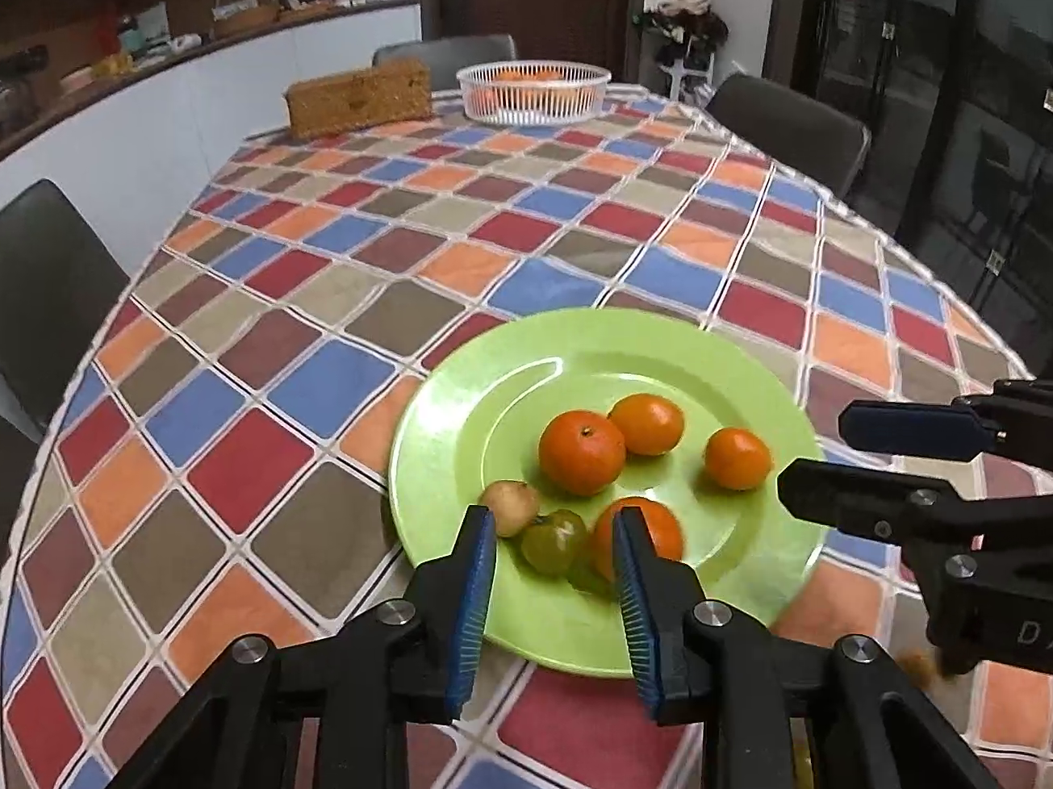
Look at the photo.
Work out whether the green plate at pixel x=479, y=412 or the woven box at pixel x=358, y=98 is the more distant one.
The farther one is the woven box.

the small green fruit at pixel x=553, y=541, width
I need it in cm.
It measures about 2.5 centimetres.

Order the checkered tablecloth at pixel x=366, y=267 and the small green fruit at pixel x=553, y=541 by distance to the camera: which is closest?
The small green fruit, by the look of it.

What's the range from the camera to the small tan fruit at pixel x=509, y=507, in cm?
About 20.3 centimetres.

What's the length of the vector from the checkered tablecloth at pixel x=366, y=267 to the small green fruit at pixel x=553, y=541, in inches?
The distance is about 11.7 inches.

